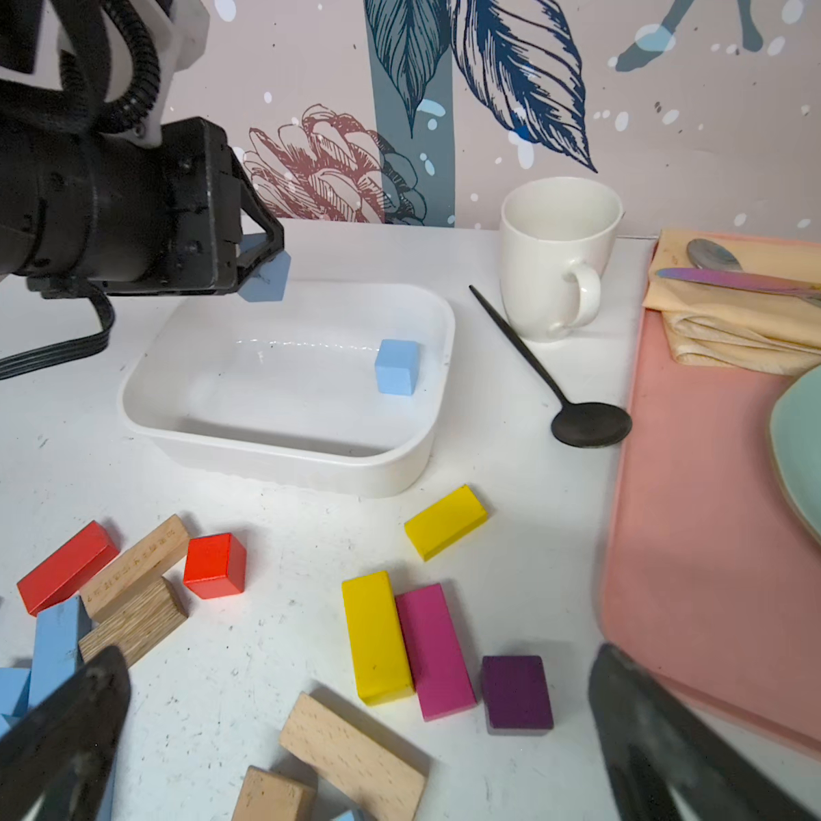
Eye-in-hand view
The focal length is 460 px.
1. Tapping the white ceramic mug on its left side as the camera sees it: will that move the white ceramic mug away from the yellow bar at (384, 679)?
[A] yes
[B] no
A
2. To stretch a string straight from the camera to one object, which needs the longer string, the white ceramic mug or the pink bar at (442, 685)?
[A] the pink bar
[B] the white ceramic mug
B
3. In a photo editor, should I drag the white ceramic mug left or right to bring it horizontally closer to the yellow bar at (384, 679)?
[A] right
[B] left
B
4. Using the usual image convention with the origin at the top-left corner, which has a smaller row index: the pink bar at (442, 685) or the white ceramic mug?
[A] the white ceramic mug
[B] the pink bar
A
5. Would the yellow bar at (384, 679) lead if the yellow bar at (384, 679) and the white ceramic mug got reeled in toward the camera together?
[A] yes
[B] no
A
